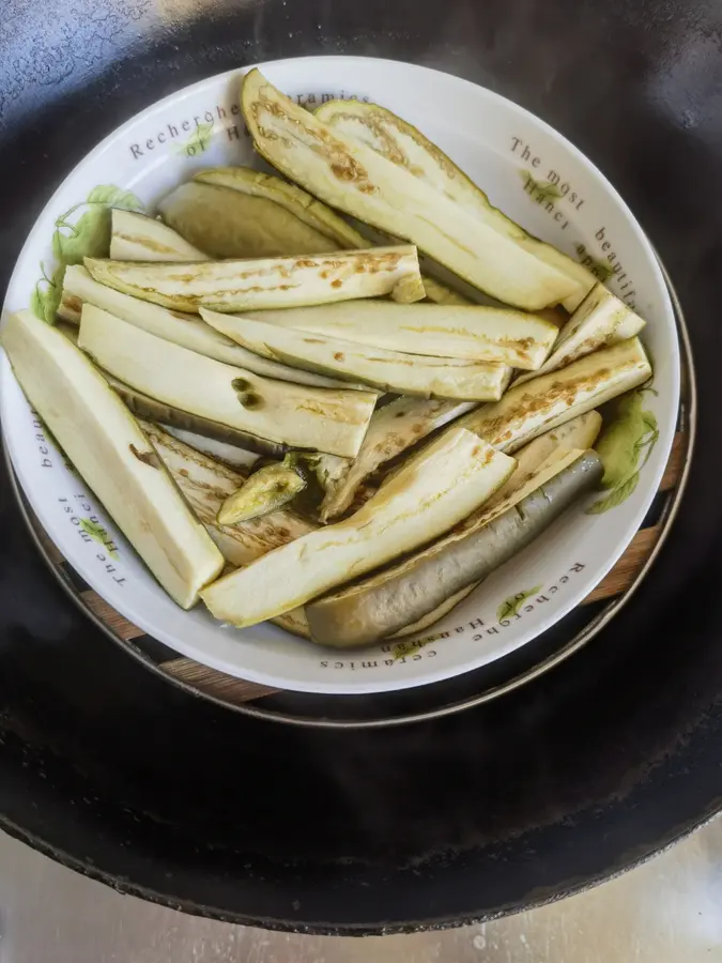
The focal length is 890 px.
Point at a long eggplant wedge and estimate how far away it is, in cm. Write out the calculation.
Pixel: (265, 280)
Edge pixels: (98, 280), (419, 274)
Apparent span = sqrt((419 - 98)^2 + (280 - 274)^2) = 321 px
Physical span ≈ 10.0 cm
Depth = focal length * physical span / apparent span = 890 * 10.0 / 321 = 27.7 cm
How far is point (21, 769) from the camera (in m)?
0.307
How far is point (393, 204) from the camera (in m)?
0.288
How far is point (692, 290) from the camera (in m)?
0.338
